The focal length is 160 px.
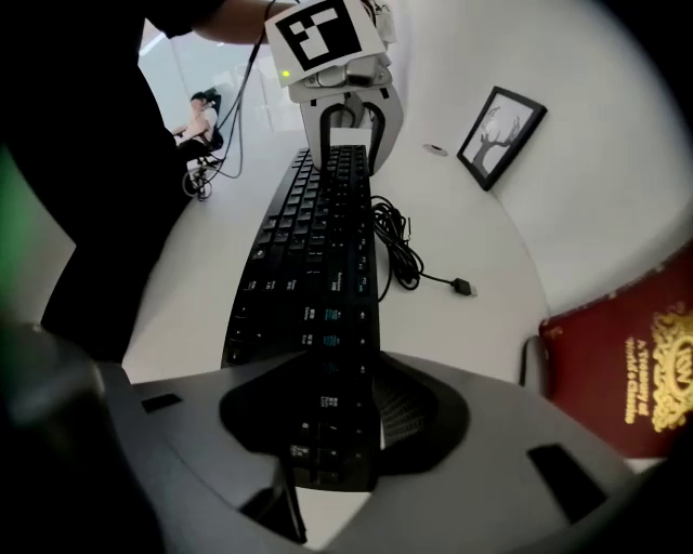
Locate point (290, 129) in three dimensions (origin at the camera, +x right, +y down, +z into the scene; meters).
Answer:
(-0.159, -0.400, 0.356)

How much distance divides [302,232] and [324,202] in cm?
3.8

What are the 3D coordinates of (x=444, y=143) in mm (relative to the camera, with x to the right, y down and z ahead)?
(294, -393, 376)

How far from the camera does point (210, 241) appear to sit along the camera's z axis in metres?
0.176

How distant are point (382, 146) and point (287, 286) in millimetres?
185

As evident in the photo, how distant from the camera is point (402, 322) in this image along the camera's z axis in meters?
0.141

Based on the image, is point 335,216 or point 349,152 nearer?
point 335,216

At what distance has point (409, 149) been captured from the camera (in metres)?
0.316

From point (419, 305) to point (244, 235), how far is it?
0.707 feet

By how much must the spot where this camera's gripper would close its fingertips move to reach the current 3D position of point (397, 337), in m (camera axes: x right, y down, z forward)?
(0.051, 0.004, 0.028)

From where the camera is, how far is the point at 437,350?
0.425 feet

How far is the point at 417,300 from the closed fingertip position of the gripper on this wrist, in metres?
0.091

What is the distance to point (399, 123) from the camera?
14.1cm

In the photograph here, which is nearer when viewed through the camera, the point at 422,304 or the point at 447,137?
the point at 422,304

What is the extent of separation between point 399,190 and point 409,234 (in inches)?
3.50

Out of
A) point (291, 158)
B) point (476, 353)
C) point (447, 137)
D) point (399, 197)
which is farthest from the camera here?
point (447, 137)

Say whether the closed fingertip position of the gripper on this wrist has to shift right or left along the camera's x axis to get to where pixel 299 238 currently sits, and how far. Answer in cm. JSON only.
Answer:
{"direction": "left", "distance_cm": 3.4}

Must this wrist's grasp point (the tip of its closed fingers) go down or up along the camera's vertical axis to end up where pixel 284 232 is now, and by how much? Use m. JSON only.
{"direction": "up", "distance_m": 0.089}

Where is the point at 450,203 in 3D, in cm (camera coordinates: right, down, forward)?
(16.5, -11.0, 22.5)

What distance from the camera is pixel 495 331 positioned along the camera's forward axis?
0.136 metres

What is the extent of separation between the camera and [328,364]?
0.098 m

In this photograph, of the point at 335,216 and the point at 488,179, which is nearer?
the point at 335,216

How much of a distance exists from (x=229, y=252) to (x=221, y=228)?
0.051 m

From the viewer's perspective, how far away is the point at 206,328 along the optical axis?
127 mm

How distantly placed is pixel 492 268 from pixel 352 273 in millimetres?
191

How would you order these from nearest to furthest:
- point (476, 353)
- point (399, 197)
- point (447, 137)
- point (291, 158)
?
1. point (476, 353)
2. point (399, 197)
3. point (291, 158)
4. point (447, 137)

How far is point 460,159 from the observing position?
31.8 centimetres
